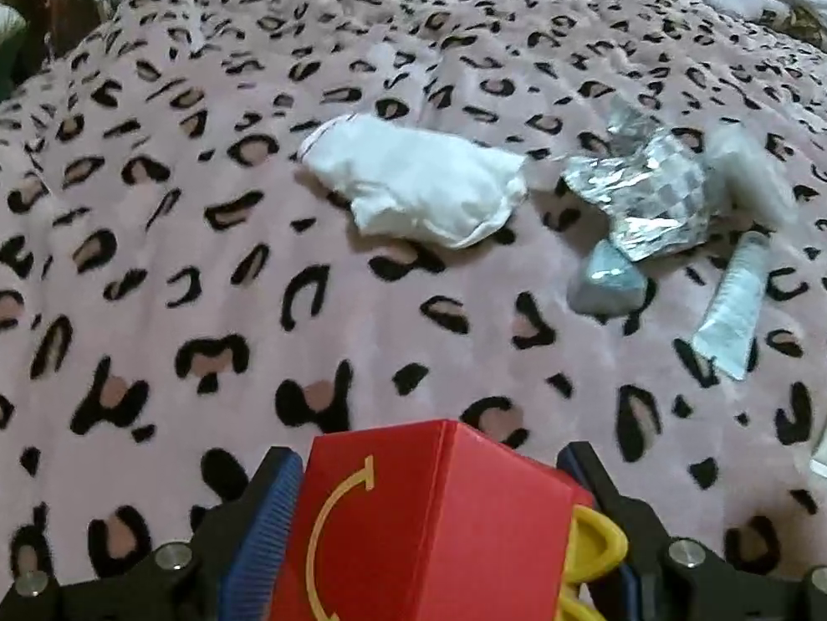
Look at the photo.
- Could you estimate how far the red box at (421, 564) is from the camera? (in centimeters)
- around 7 centimeters
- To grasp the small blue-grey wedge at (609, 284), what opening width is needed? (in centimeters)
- around 4 centimeters
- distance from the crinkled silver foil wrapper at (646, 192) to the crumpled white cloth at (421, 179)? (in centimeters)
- around 13 centimeters
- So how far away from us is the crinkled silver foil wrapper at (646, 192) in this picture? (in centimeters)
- around 27 centimeters
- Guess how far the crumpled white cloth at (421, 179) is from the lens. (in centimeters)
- around 26 centimeters
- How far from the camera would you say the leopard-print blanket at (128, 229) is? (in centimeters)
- around 27 centimeters
